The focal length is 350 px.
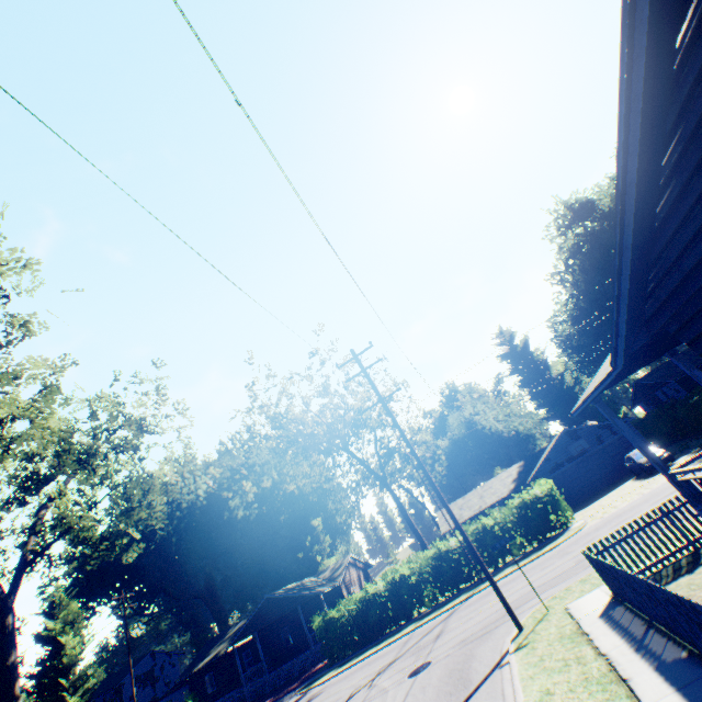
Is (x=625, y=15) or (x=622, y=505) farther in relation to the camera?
(x=622, y=505)

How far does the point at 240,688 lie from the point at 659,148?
51903mm

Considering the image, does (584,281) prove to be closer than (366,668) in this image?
No

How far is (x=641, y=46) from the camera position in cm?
352

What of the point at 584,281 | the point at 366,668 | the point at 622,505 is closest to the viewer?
the point at 366,668

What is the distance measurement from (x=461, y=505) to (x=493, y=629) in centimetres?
3029

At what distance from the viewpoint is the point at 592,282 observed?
46562 millimetres

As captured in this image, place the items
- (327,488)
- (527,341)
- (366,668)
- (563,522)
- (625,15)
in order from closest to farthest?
(625,15)
(366,668)
(563,522)
(527,341)
(327,488)

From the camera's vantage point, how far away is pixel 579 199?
4809 centimetres

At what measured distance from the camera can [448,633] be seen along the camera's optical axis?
15953 millimetres

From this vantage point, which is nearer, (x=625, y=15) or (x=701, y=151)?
(x=625, y=15)

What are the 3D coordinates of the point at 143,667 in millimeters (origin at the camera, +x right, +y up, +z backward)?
(-30794, -46881, -52000)

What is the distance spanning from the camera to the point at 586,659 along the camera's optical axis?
758 centimetres

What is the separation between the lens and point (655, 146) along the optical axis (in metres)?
4.37

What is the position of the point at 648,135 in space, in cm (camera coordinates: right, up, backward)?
(360, 261, -425)

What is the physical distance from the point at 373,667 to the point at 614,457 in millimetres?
27570

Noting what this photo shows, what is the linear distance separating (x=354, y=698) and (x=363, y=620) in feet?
37.0

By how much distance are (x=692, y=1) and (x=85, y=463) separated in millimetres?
24308

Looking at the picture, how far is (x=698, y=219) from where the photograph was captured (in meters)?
4.57

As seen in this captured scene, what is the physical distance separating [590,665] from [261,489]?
2268 inches

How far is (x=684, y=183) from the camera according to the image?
175 inches

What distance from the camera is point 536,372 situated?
175 ft

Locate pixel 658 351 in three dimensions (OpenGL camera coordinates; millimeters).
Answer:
(7944, -14, -9062)
